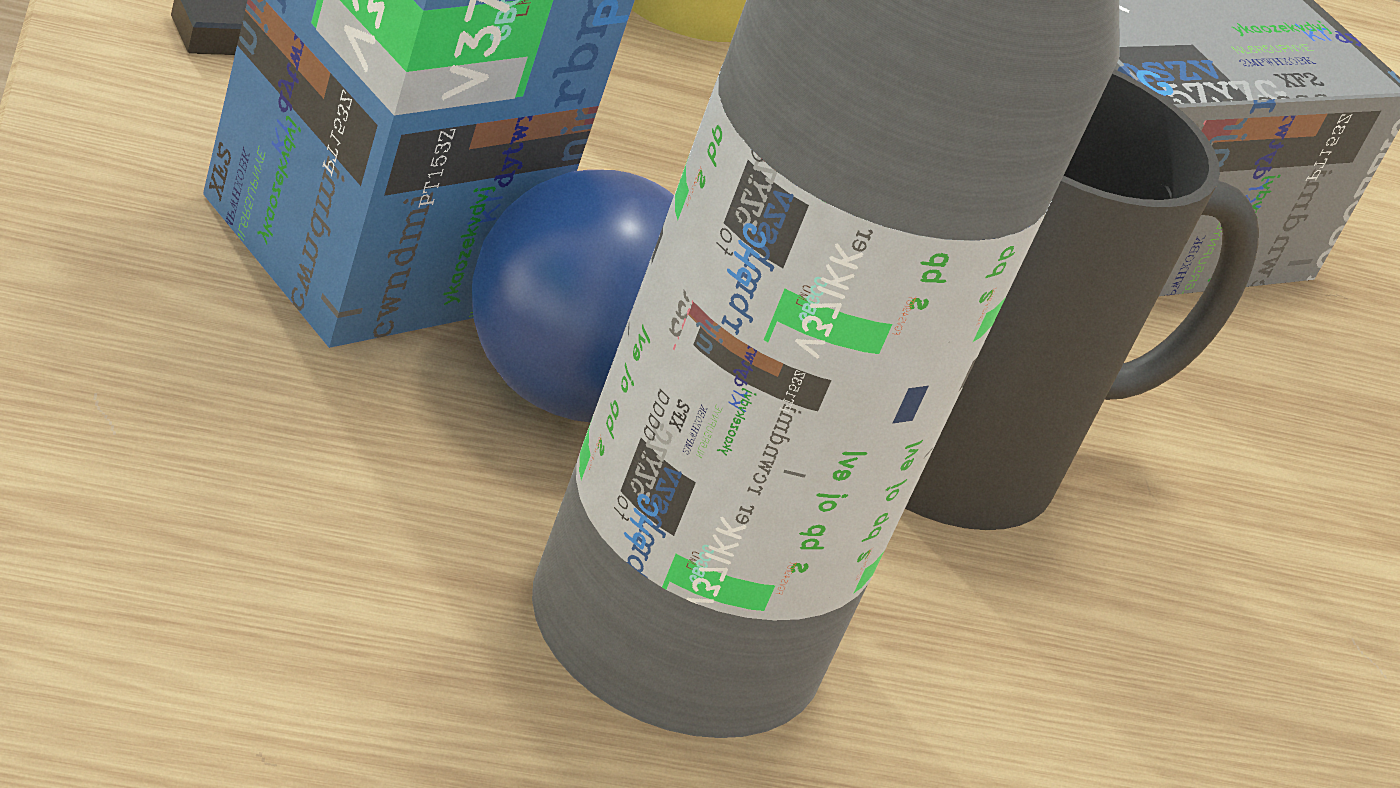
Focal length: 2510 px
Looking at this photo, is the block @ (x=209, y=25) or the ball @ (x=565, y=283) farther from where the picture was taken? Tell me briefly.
The farther one is the block.
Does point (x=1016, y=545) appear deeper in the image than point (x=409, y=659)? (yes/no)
Yes.
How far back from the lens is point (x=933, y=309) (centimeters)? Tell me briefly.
The camera is 52.3 centimeters from point (x=933, y=309).
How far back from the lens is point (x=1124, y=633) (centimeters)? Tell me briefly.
67.7 centimeters from the camera.
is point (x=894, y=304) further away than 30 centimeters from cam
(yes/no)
Yes.
